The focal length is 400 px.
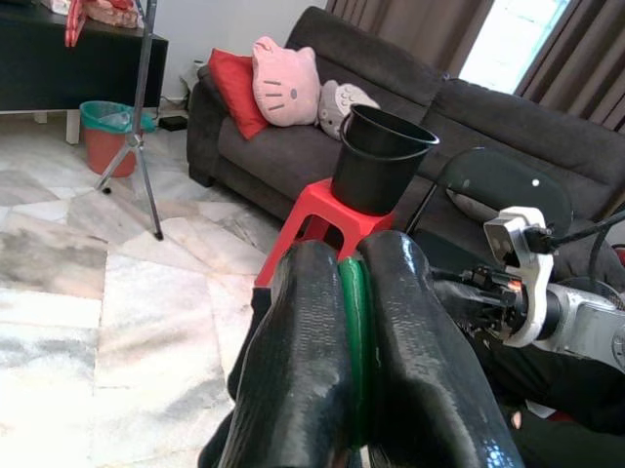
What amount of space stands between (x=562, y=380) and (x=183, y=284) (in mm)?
1076

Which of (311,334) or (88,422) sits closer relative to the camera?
(311,334)

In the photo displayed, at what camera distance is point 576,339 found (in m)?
0.357

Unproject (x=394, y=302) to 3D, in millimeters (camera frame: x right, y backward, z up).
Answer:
(13, -67, -12)

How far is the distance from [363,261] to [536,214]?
0.339 m

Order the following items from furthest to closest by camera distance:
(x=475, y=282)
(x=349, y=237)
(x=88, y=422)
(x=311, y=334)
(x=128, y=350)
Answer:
(x=349, y=237)
(x=128, y=350)
(x=88, y=422)
(x=475, y=282)
(x=311, y=334)

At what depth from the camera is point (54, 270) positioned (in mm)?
1154

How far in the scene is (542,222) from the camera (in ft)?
1.177

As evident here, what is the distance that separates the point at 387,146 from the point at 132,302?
0.870 meters

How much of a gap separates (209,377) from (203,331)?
16.1 centimetres

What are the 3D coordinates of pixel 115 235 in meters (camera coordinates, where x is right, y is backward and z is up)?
(-0.701, -1.367, -0.005)

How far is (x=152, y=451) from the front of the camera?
85.5cm

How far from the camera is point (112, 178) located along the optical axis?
64.91 inches

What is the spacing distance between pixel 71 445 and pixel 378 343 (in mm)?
1007

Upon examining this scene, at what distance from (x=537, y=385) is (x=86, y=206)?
59.84 inches

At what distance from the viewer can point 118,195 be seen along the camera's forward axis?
5.139 feet

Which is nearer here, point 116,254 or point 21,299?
point 21,299

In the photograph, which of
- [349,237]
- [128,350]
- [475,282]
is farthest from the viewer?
[349,237]

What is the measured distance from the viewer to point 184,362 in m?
1.059

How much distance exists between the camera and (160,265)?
132.6 cm

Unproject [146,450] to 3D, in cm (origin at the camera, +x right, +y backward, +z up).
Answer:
(-37.0, -85.3, -47.2)

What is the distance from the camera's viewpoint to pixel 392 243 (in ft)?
0.282
